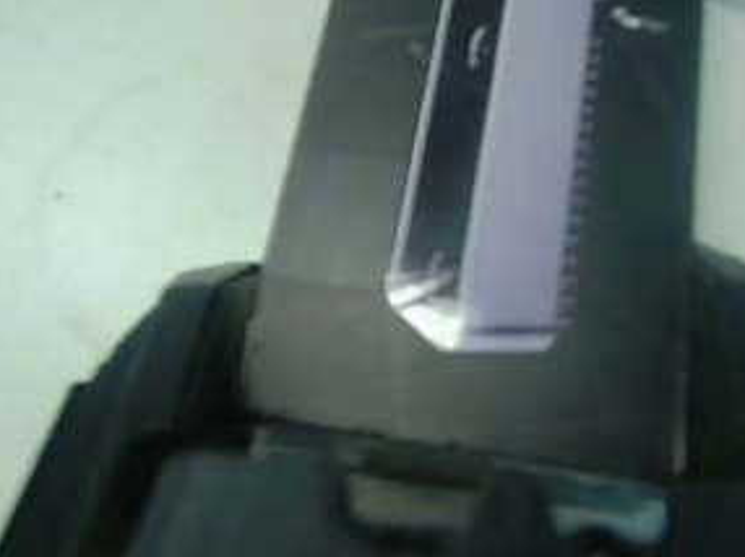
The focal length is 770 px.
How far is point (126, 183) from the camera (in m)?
0.123
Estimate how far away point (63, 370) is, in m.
0.112
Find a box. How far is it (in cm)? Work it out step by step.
Location: (475, 285)
Edges: (308, 91), (695, 149)
Apparent size = sqrt((695 - 308)^2 + (149 - 91)^2) = 391 px
Real size ≈ 5.3 cm
Depth = focal length * real size / apparent size = 770 * 5.3 / 391 = 10.4 cm
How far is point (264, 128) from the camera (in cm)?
12.9
